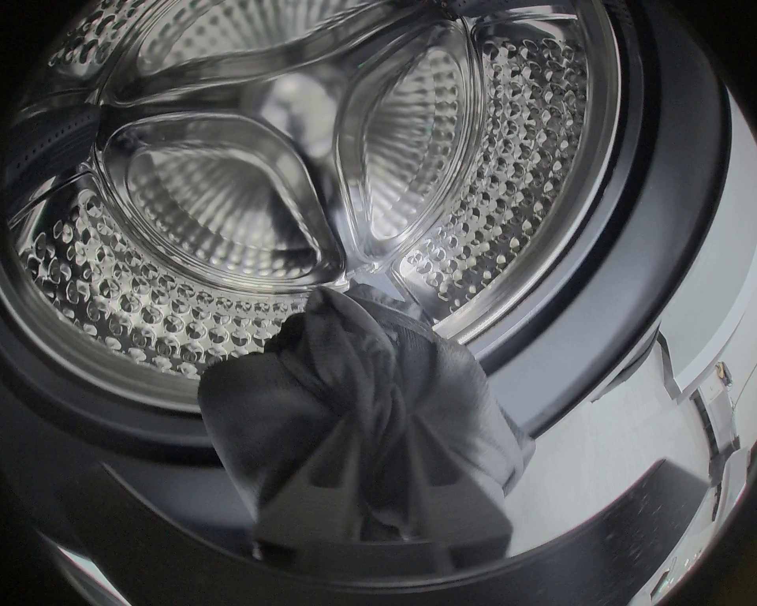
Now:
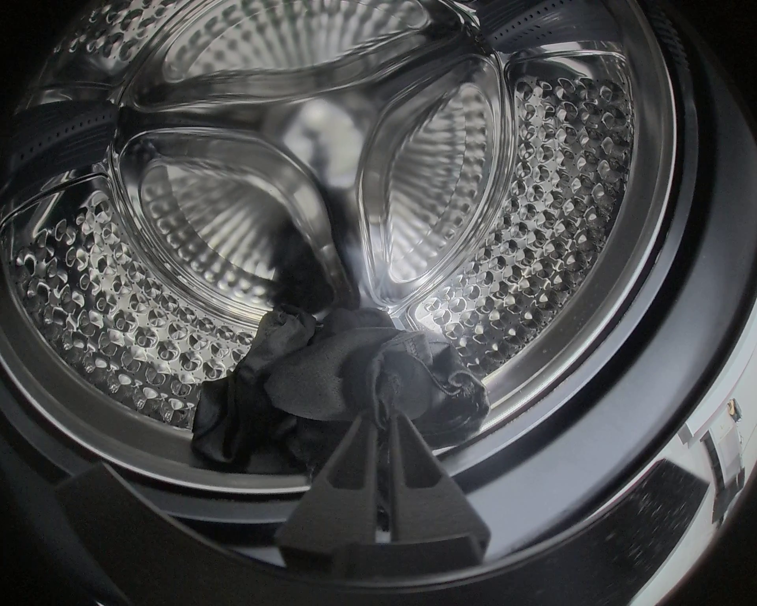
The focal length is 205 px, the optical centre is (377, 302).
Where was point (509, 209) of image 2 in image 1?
[482, 163]
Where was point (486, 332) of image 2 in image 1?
[464, 277]
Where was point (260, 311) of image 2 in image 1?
[254, 280]
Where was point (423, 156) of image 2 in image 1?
[397, 118]
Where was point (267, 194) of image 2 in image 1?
[250, 165]
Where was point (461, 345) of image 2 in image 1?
[442, 290]
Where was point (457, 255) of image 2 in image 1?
[435, 210]
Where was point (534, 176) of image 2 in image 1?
[503, 131]
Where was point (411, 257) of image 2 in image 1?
[392, 216]
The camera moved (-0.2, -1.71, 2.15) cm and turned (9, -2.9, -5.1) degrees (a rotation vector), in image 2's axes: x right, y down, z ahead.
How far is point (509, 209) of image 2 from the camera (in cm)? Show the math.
Match in image 1: (482, 163)
Lens distortion: too large to triangulate
Depth by eye ≈ 21.7 cm
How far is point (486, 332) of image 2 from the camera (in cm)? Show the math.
Match in image 1: (464, 277)
Lens distortion: too large to triangulate
Depth by eye ≈ 22.4 cm
